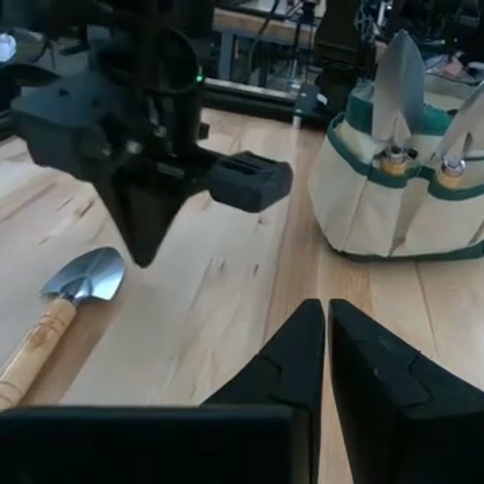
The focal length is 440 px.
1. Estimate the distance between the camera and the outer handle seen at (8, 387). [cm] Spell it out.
twenty-three centimetres
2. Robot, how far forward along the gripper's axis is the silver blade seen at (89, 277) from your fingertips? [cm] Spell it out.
nineteen centimetres
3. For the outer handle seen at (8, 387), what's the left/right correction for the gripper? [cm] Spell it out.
sixteen centimetres left
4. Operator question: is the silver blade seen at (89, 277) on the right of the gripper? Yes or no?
no
